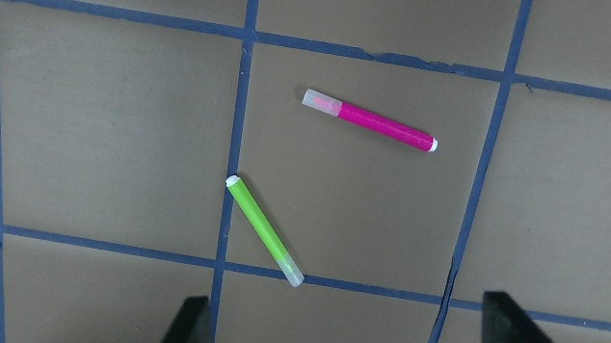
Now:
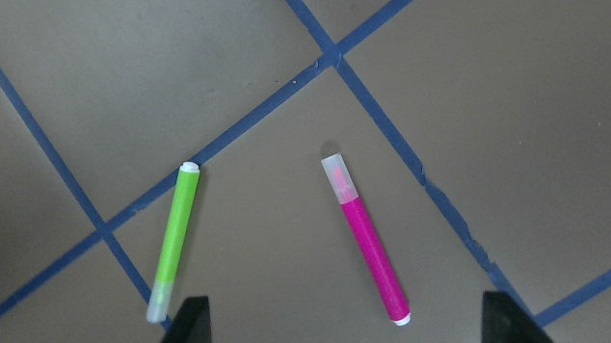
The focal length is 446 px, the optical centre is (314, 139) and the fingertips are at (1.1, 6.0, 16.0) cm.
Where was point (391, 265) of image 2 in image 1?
[398, 122]
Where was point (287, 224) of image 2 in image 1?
[319, 157]
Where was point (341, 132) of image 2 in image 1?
[298, 75]
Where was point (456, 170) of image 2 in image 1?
[383, 33]
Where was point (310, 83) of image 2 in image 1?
[252, 64]
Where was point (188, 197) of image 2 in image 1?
[248, 198]
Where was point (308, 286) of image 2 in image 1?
[365, 179]
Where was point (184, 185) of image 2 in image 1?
[239, 193]
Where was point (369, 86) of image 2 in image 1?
[287, 33]
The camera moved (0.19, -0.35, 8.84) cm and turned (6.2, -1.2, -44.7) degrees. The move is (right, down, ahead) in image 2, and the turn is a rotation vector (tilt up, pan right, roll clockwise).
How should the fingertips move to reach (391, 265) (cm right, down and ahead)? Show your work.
In image 1: (398, 122)
Lens distortion: small
Without the rotation = (398, 122) rotated by (-6.2, 1.2, 44.7) degrees = (377, 234)
Parallax in y = 234 − 265 = -31 px
Pixels from centre = 234 − 139 = 95 px
Depth = (focal length × move down − pixels from centre × move ahead) / parallax = (446 × (-0.35) − 95 × 8.84) / (-31) = (-156.1 − 839.8) / (-31) = -995.9 / (-31) = 32.1 cm
Right of the camera = (x − centre x) × depth / focal length = (391 − 314) × 32.1 / 446 = 5.5 cm
Down from the camera = (y − centre y) × depth / focal length = (265 − 139) × 32.1 / 446 = 9.1 cm
From the fingertips = (right, down, depth) − fingertips = (5.5, 9.1, 32.1) − (1.1, 6.0, 16.0) = (4.4, 3.1, 16.1) cm
Would closing now pinch that exact spot? no
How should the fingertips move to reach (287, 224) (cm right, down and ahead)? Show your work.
In image 1: (319, 157)
Lens distortion: small
Without the rotation = (319, 157) rotated by (-6.2, 1.2, 44.7) degrees = (295, 203)
Parallax in y = 203 − 224 = -21 px
Pixels from centre = 203 − 139 = 64 px
Depth = (focal length × move down − pixels from centre × move ahead) / parallax = (446 × (-0.35) − 64 × 8.84) / (-21) = (-156.1 − 565.76) / (-21) = -721.86 / (-21) = 34.4 cm
Right of the camera = (x − centre x) × depth / focal length = (287 − 314) × 34.4 / 446 = -2.1 cm
Down from the camera = (y − centre y) × depth / focal length = (224 − 139) × 34.4 / 446 = 6.6 cm
From the fingertips = (right, down, depth) − fingertips = (-2.1, 6.6, 34.4) − (1.1, 6.0, 16.0) = (-3.2, 0.6, 18.4) cm
Would closing now pinch that exact spot? no
